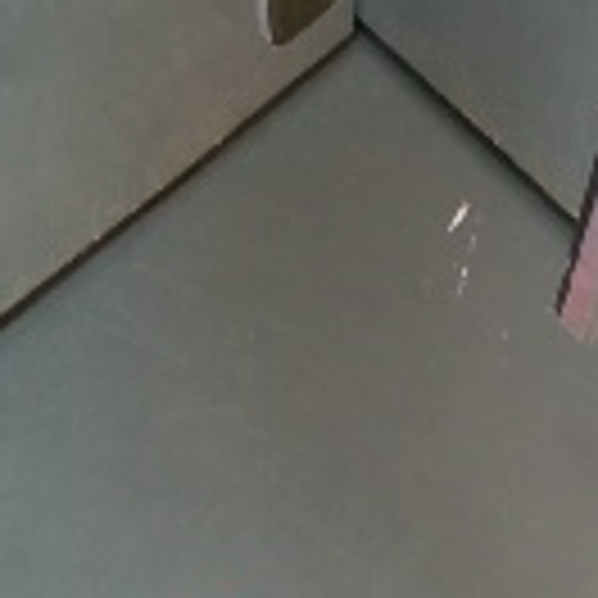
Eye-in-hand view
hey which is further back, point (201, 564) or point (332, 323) point (332, 323)
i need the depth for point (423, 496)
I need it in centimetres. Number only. 30.2
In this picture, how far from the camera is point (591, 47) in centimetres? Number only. 34.6
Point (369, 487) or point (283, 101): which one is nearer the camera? point (369, 487)
